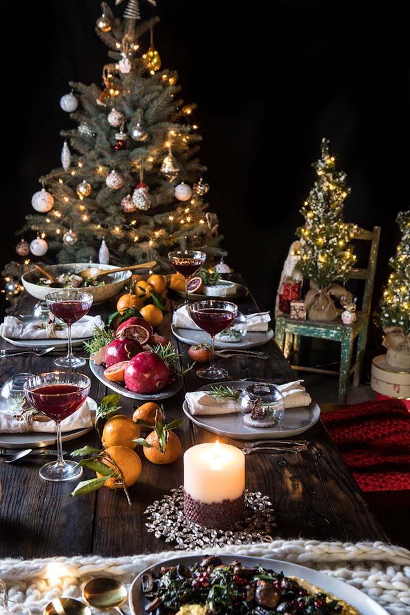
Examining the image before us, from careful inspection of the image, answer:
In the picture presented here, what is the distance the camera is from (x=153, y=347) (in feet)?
5.67

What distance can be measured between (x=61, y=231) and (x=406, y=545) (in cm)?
266

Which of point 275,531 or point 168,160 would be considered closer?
point 275,531

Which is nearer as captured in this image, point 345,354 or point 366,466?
point 366,466

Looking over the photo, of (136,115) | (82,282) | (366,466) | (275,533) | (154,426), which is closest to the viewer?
(275,533)

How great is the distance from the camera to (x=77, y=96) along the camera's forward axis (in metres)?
4.04

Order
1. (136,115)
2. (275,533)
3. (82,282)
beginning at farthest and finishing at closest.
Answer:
(136,115) > (82,282) > (275,533)

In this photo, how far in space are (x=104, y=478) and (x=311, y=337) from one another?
3.44 m

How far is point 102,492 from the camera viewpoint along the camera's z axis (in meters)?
1.11

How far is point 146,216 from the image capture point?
3849 mm

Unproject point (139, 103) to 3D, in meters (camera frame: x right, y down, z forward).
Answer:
(-0.38, -1.19, 3.70)

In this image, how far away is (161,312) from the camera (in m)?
2.29

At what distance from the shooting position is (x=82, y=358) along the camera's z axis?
5.96 ft

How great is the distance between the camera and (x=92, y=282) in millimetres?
2499

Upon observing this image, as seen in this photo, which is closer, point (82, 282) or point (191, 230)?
point (82, 282)

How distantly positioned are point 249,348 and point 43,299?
2.89 ft

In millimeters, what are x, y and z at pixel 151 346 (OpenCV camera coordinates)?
(-150, 109, 1782)

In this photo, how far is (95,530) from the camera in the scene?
100 centimetres

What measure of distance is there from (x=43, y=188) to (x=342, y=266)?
183 centimetres

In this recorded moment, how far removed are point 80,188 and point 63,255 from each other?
0.45 meters

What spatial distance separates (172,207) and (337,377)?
5.20ft

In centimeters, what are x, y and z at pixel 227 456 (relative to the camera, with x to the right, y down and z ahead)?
(4, 24, 103)

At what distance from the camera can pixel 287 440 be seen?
129cm
